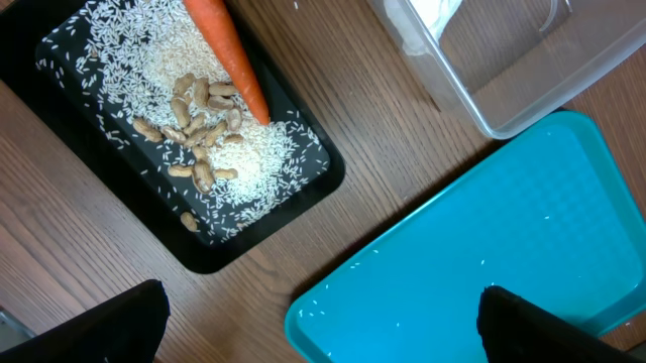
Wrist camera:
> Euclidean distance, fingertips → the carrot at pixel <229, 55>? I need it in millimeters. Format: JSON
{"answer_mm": 252}
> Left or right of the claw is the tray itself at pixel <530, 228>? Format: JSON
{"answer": "right"}
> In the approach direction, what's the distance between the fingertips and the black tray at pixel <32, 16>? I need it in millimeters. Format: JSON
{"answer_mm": 235}
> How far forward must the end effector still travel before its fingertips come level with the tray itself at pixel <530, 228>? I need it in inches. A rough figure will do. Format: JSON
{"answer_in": 10}
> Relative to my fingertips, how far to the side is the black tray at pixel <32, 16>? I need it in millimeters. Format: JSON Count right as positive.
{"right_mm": -244}
